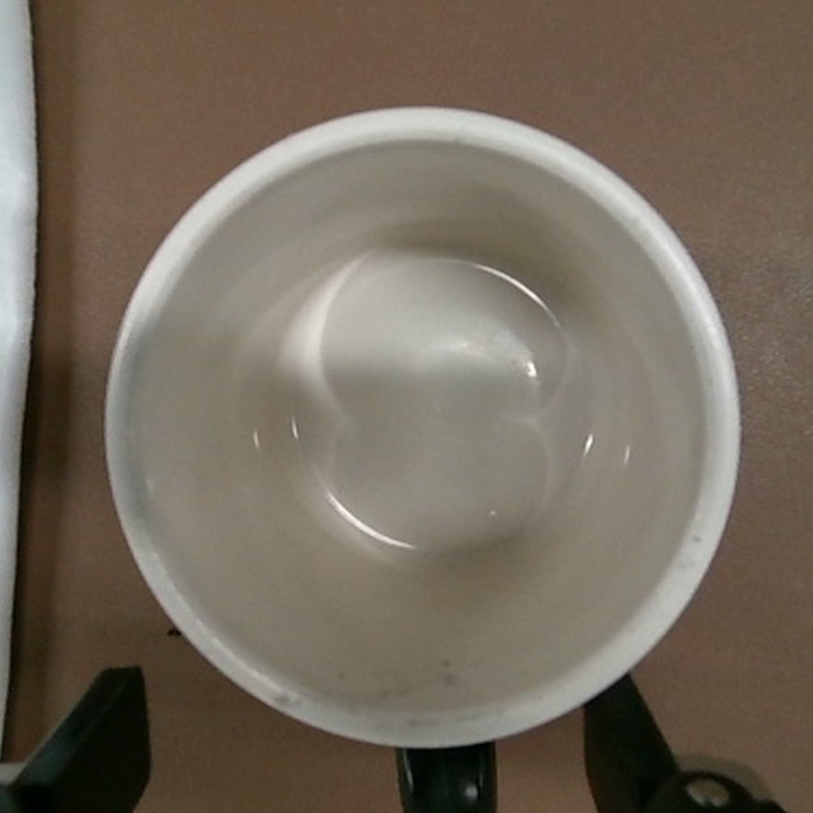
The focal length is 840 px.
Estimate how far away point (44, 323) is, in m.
0.217
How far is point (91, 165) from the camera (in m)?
0.215
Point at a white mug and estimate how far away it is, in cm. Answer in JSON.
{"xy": [424, 427], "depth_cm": 20.1}
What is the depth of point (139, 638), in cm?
21.4
